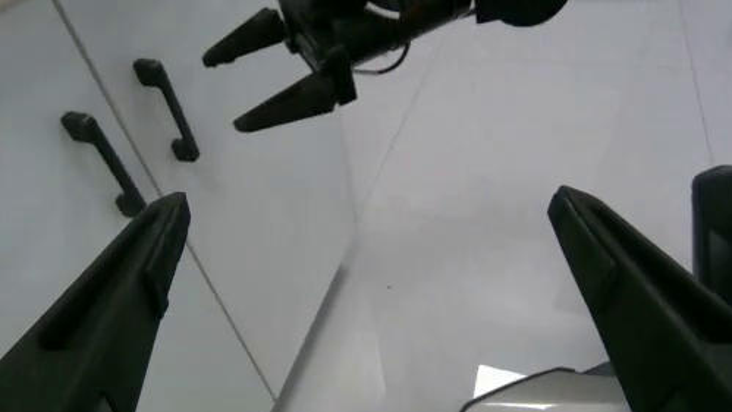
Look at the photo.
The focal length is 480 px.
What's the range from the camera to the surface at (691, 78)?
(A) 1416 mm (B) 2096 mm
=> A
Need depth of the surface at (35, 242) from the camera.
(A) 71 mm (B) 751 mm (C) 155 mm (D) 342 mm
=> D
I want to know how far the surface at (515, 69) is from the camera.
(A) 1532 mm (B) 826 mm (C) 2840 mm
=> A
Can you tell how far the surface at (542, 247) is from the camera?
(A) 484 mm (B) 1060 mm
=> B
What's the as-the-crow-flies distance from the surface at (273, 305) to the surface at (515, 69)?
(A) 2475 mm (B) 258 mm (C) 1165 mm (D) 548 mm
=> C
Depth check: which is nearer the camera, the surface at (669, 12) or the surface at (273, 305)?
(A) the surface at (669, 12) (B) the surface at (273, 305)
=> B
The surface at (480, 279) is how far from the camera?
(A) 4335 mm (B) 2099 mm (C) 8954 mm (D) 1016 mm
=> D
What's the distance between the surface at (669, 12) and the surface at (542, 247)?
(A) 561 mm (B) 5099 mm (C) 1171 mm (D) 2444 mm
=> C
